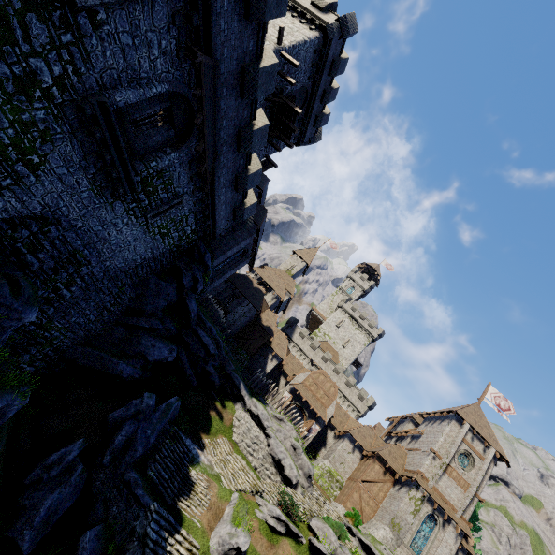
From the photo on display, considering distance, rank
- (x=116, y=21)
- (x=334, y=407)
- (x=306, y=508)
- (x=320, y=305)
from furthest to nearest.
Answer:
(x=320, y=305) → (x=334, y=407) → (x=306, y=508) → (x=116, y=21)

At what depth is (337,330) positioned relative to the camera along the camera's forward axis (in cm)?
6423

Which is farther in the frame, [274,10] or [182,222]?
[182,222]

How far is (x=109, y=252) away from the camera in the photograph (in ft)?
52.0

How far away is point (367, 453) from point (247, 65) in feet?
124

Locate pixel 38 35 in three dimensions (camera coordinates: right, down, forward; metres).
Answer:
(-6.38, -6.48, 8.16)

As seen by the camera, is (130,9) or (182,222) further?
(182,222)

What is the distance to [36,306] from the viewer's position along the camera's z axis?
11591 mm

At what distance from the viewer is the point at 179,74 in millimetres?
11687

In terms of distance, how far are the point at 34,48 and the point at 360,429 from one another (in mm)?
42123

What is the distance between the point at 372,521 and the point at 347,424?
38.7 ft

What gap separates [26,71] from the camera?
27.9ft

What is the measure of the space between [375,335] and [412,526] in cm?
3945

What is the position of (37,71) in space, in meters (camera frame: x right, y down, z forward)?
(-6.83, -5.86, 8.68)

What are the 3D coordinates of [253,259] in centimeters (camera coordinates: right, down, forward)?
(-244, -177, 3025)

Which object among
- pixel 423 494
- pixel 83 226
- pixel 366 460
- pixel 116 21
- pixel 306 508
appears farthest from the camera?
pixel 366 460

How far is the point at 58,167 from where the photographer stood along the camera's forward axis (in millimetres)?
10976

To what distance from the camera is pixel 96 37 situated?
9088mm

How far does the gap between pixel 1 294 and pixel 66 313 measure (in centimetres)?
629

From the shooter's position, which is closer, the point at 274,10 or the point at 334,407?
the point at 274,10

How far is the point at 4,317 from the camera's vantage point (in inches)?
420

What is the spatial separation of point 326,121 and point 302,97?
456 cm

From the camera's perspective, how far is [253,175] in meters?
18.6
